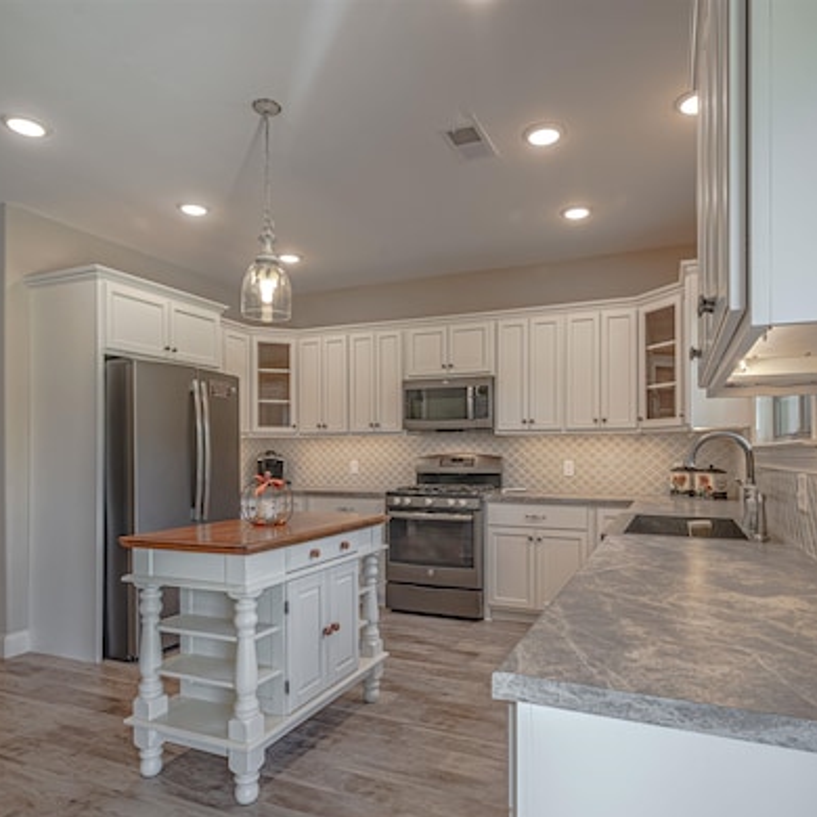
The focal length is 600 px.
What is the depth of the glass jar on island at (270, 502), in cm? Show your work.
Edge pixels: (266, 472), (266, 526)
True span ~ 22.9 cm
Span in the image = 526 - 472 = 54 px
Distance = focal length * true span / span in the image = 600 * 22.9 / 54 = 254.4 cm
